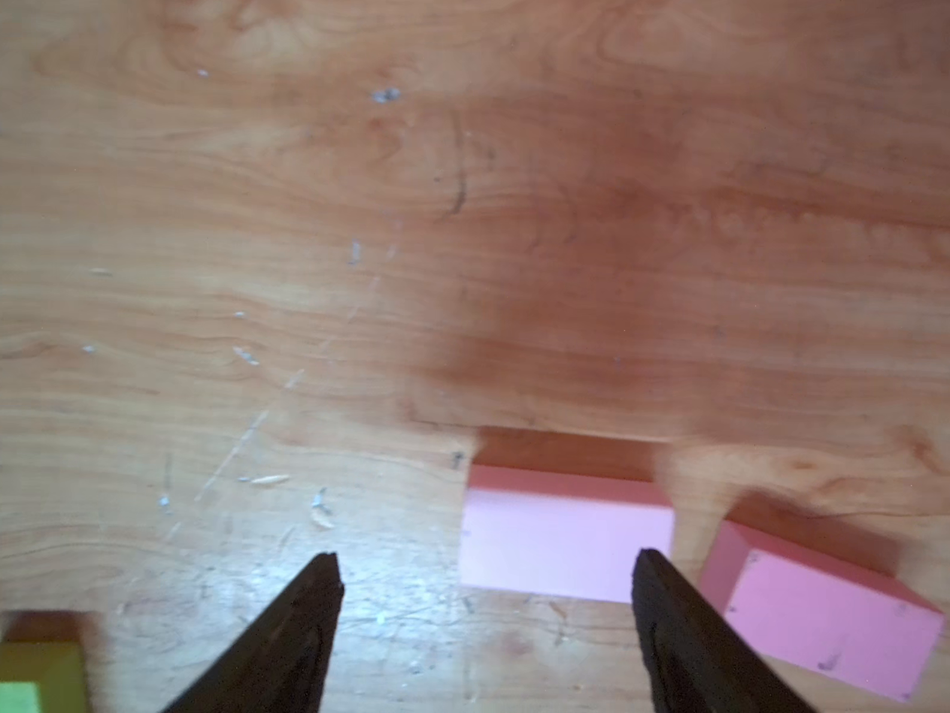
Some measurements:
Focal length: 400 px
fingertips → the light pink block located at (818, 612) (metres)	0.10
fingertips → the pale pink block located at (554, 531) (metres)	0.03
fingertips → the green block located at (23, 676) (metres)	0.16
